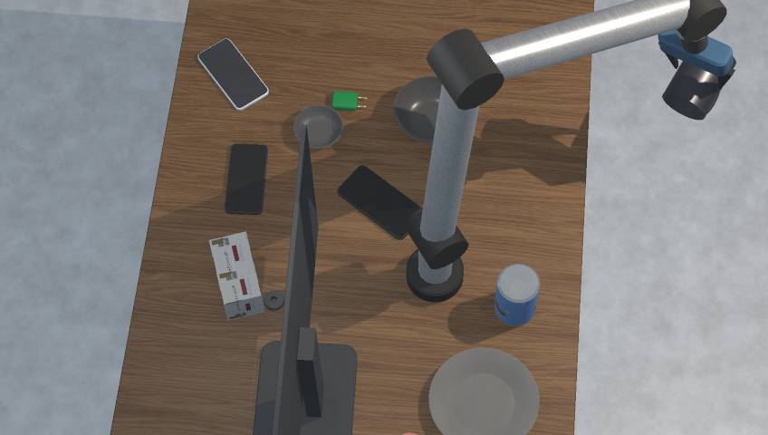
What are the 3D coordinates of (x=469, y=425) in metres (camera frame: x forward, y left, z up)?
(2.715, -0.147, -0.358)

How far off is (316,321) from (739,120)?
157.4 centimetres

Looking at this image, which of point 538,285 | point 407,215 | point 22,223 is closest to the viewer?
point 538,285

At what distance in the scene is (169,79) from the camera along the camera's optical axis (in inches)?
158.07

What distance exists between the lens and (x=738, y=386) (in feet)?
11.90

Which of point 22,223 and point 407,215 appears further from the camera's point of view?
point 22,223

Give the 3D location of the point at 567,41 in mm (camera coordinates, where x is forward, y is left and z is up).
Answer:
(2302, -268, 257)

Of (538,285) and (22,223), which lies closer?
(538,285)

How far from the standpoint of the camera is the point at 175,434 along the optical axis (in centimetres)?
271.9

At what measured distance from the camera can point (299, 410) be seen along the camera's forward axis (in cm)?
258.0

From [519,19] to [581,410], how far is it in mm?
997

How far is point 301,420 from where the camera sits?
2.62m

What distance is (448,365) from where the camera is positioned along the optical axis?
2.75 metres

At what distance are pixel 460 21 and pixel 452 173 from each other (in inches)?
28.14

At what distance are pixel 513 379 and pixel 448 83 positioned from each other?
71.7 cm

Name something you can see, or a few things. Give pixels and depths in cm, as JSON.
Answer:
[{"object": "box", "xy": [236, 275], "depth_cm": 276.7}, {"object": "charger", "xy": [346, 101], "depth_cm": 298.9}]

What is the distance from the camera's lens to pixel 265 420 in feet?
8.91

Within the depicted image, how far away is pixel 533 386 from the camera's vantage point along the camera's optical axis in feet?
8.95
